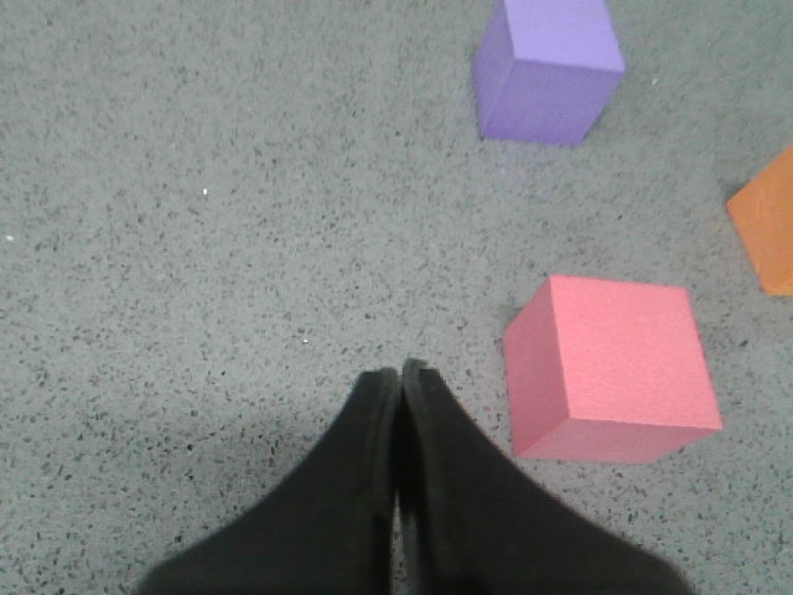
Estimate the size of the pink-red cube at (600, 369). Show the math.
Actual size ≈ 8.2 cm
Opposite edges: (506, 365), (707, 374)
Size in pixels = √((707 − 506)² + (374 − 365)²) = 201 px
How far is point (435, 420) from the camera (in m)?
0.095
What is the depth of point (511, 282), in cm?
30.9
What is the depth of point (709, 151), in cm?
38.4
